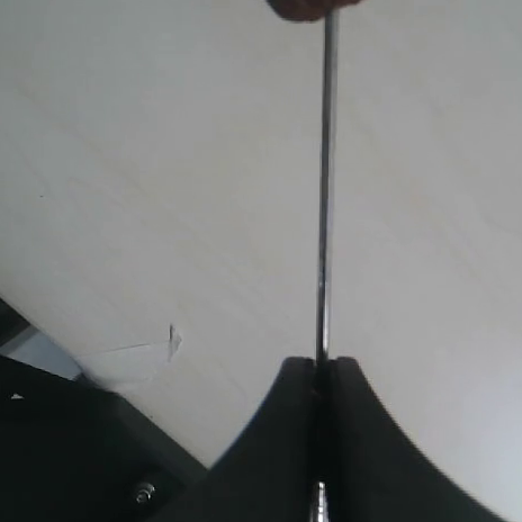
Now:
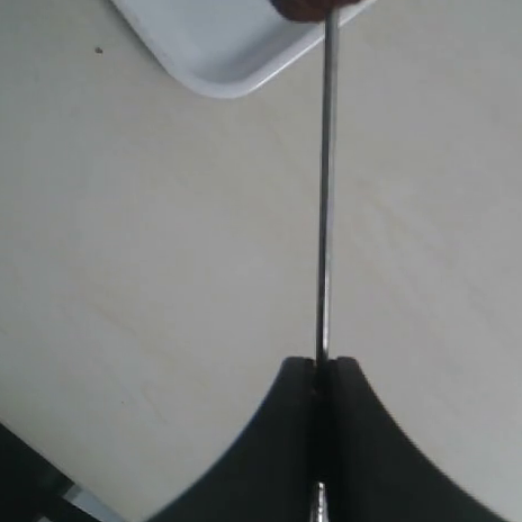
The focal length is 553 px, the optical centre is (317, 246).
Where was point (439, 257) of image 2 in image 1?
[401, 68]
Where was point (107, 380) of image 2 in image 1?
[20, 167]
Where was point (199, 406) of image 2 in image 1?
[128, 207]
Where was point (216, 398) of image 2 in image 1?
[147, 200]
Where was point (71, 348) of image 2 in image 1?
out of view
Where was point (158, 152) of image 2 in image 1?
out of view
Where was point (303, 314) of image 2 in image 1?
[249, 116]
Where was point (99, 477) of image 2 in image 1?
[9, 275]
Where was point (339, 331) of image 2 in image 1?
[287, 139]
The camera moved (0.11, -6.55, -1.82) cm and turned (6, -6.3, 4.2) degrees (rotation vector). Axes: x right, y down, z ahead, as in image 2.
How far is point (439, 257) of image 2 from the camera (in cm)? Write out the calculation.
Match in image 1: (401, 68)
Lens distortion: small
With the camera's turn undone = (401, 68) rotated by (-6, 6.3, -4.2) degrees = (450, 119)
Shift in y = 119 - 257 = -138 px
Pixels from centre = 119 - 246 = -127 px
Depth = (focal length * move down - pixels from centre * move ahead) / shift = (553 * (-6.55) - (-127) * (-1.82)) / (-138) = (-3622.15 - 231.14) / (-138) = -3853.29 / (-138) = 27.9 cm
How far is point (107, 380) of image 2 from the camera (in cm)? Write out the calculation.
Match in image 1: (20, 167)
Lens distortion: small
With the camera's turn undone = (20, 167) rotated by (-6, 6.3, -4.2) degrees = (93, 246)
Shift in y = 246 - 380 = -134 px
Pixels from centre = 246 - 246 = 0 px
Depth = (focal length * move down - pixels from centre * move ahead) / shift = (553 * (-6.55) - 0 * (-1.82)) / (-134) = (-3622.15 - 0) / (-134) = -3622.15 / (-134) = 27.0 cm
